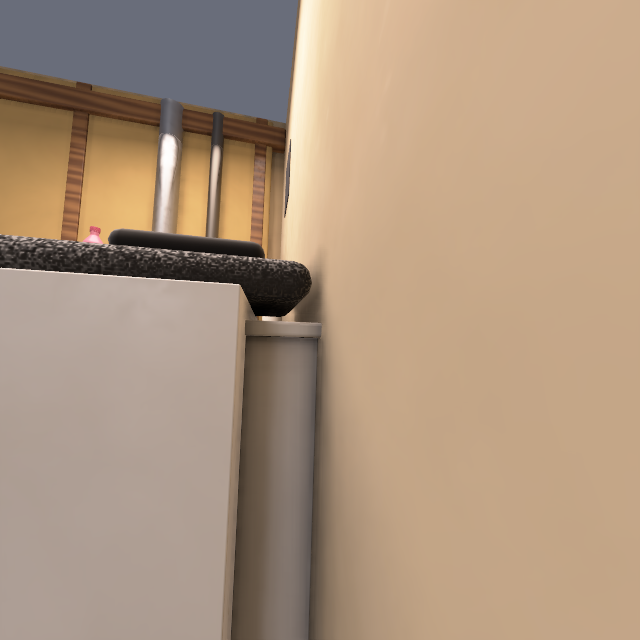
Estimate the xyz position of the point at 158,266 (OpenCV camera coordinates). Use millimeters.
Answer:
(-195, -65, 311)

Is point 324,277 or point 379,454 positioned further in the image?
point 324,277

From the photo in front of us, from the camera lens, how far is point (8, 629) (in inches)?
7.89

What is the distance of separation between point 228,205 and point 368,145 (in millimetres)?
1549

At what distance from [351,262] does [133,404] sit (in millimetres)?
232

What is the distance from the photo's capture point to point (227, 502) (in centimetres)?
23.8

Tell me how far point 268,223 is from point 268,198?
0.514 ft

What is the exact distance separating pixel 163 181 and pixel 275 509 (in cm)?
166.3

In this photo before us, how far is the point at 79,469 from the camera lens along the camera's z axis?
0.710ft

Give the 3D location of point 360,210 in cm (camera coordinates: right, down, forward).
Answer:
(3.4, -9.3, 21.8)

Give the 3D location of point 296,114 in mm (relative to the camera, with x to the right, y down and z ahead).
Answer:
(-82, -721, 904)

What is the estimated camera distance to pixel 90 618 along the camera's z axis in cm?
21.2

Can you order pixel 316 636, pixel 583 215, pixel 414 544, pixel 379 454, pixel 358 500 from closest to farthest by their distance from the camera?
pixel 583 215 < pixel 414 544 < pixel 379 454 < pixel 358 500 < pixel 316 636

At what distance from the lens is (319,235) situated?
39.2cm

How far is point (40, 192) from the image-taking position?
1340 millimetres

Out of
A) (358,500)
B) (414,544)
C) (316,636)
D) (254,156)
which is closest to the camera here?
(414,544)

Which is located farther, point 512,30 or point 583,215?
point 512,30

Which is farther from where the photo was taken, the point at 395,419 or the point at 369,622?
the point at 369,622

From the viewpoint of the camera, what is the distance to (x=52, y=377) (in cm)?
21.6

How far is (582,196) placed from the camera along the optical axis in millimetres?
63

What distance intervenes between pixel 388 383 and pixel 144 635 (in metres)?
0.30

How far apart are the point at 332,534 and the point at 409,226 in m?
0.29

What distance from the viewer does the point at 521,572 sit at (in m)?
0.07
